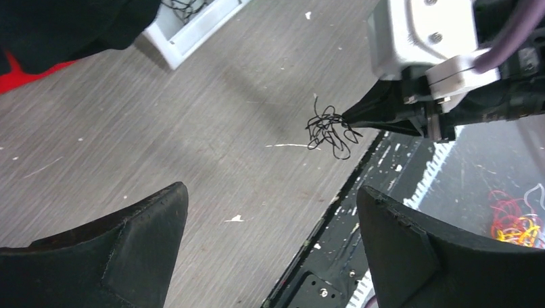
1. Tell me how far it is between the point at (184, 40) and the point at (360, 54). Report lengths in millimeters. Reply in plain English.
The distance of the point at (184, 40) from the point at (360, 54) is about 251 millimeters.
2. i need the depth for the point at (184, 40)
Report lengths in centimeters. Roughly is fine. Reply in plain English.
Looking through the camera, the point at (184, 40) is about 29 centimeters away.
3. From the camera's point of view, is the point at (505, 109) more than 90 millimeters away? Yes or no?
yes
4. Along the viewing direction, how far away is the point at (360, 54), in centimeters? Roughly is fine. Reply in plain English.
Along the camera's viewing axis, the point at (360, 54) is 42 centimeters out.
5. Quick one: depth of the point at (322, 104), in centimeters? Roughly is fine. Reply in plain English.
Measured from the camera, the point at (322, 104) is 40 centimeters away.
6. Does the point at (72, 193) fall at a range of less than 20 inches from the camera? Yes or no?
yes
